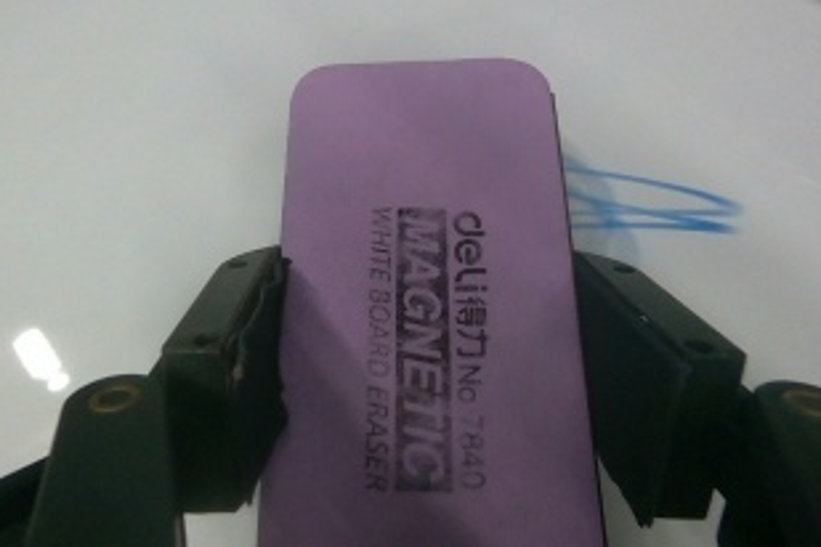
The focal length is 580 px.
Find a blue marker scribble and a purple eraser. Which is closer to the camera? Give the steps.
Blue marker scribble: pixel (708, 211), depth: about 12.8 cm
Purple eraser: pixel (431, 479), depth: about 7.8 cm
Compare the depths: 7.8 < 12.8
Answer: purple eraser
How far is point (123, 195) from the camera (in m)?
0.141
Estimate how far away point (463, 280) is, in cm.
8.7
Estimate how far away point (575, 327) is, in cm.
8.4
